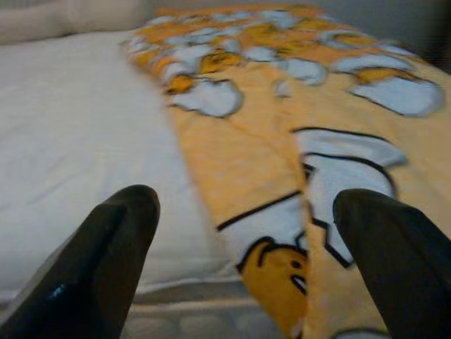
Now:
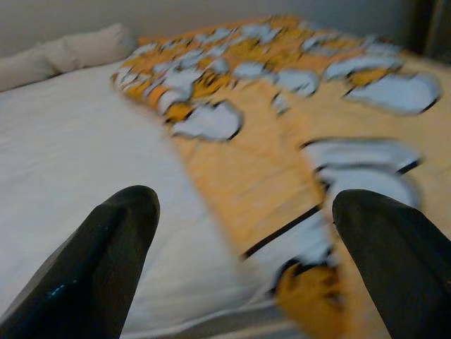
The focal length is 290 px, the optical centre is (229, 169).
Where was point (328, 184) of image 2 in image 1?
[311, 171]
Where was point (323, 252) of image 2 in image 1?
[295, 234]
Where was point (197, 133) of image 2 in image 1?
[194, 107]
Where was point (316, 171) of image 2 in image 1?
[303, 157]
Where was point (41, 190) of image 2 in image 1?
[35, 141]
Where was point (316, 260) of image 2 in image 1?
[286, 240]
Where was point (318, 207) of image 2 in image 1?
[299, 191]
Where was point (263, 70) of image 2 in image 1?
[274, 55]
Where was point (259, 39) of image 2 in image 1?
[277, 26]
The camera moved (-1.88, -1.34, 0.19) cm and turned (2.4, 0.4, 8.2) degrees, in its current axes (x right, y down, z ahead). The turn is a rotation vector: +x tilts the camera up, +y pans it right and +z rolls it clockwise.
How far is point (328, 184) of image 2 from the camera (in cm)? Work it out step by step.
Same point in image 1: (311, 171)
Lens distortion: small
Corrected for the turn = (311, 171) rotated by (-2.4, -0.4, -8.2) degrees = (309, 172)
Shift in x = 309 − 328 = -19 px
Pixels from centre = 309 − 229 = 80 px
Depth = (focal length × move right − pixels from centre × move ahead) / shift = (290 × (-1.88) − 80 × 0.19) / (-19) = (-545.2 − 15.2) / (-19) = -560.4 / (-19) = 29.5 cm
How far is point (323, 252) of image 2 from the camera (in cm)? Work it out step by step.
Same point in image 1: (295, 234)
Lens distortion: small
Corrected for the turn = (295, 234) rotated by (-2.4, -0.4, -8.2) degrees = (303, 237)
Shift in x = 303 − 323 = -20 px
Pixels from centre = 303 − 229 = 74 px
Depth = (focal length × move right − pixels from centre × move ahead) / shift = (290 × (-1.88) − 74 × 0.19) / (-20) = (-545.2 − 14.06) / (-20) = -559.26 / (-20) = 28.0 cm
